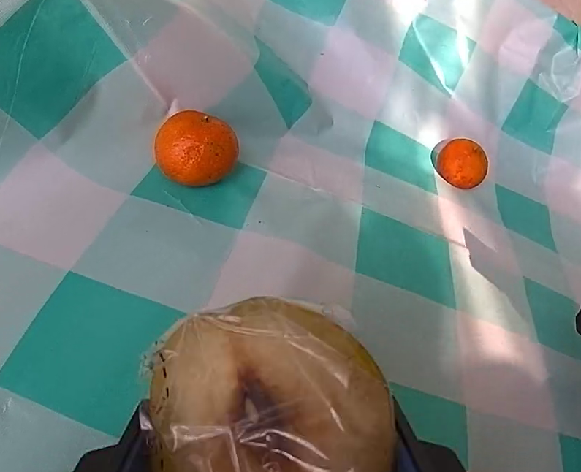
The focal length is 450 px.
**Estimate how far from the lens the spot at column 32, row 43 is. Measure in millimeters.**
approx. 153 mm

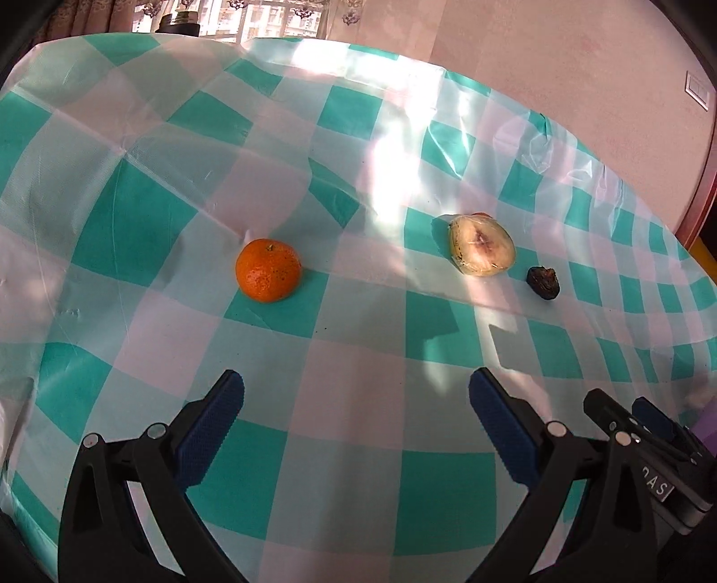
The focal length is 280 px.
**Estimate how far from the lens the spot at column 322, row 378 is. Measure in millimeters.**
approx. 141 mm

